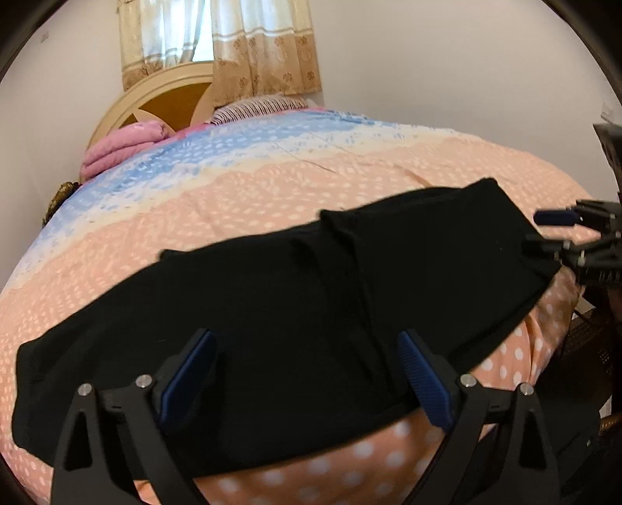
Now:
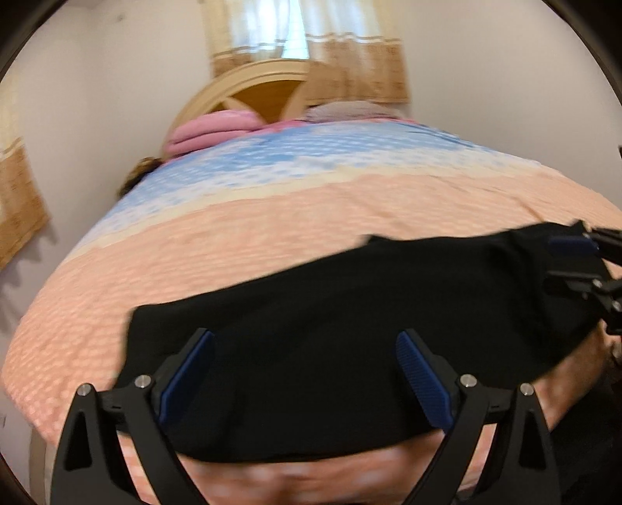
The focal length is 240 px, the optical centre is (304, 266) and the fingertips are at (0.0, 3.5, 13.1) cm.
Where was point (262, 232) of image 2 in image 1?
[114, 257]
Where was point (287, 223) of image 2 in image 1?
[134, 243]
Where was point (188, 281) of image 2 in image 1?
[57, 314]
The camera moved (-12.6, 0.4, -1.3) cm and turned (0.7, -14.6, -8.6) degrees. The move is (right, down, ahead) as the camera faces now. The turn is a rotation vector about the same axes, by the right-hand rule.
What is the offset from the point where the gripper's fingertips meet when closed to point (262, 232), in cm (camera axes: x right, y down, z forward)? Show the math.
Match in image 1: (114, 257)
Lens distortion: too large to triangulate
Depth: about 31.2 cm
Right of the camera = (x - centre x) * depth / focal length = (262 - 304) * 31.2 / 240 = -5.5 cm
Down from the camera = (y - centre y) * depth / focal length = (232 - 266) * 31.2 / 240 = -4.4 cm
From the fingertips = (right, down, depth) - fingertips = (-5.5, -4.4, 31.2) - (0.0, 3.5, 13.1) = (-5.5, -7.9, 18.1) cm
If I closed now, would that point be between the fingertips? no
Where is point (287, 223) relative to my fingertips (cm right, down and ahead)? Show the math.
Match in image 1: (134, 243)
Lens distortion: too large to triangulate
Depth: about 32.1 cm
Right of the camera: about -2.3 cm
Down from the camera: about -5.9 cm
From the fingertips = (right, down, depth) - fingertips = (-2.3, -5.9, 32.1) - (0.0, 3.5, 13.1) = (-2.3, -9.4, 19.0) cm
If I closed now, would that point be between the fingertips? no
